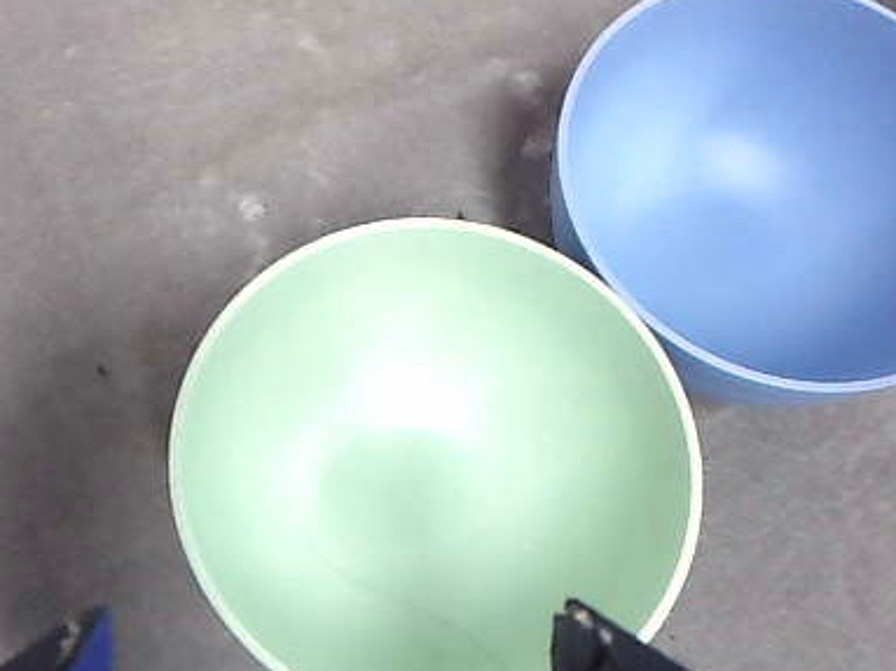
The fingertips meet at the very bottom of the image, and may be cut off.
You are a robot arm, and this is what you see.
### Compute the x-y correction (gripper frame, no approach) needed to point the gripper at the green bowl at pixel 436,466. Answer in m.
Right by 0.035 m, then down by 0.071 m

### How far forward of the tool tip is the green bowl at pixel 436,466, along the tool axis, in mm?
225 mm

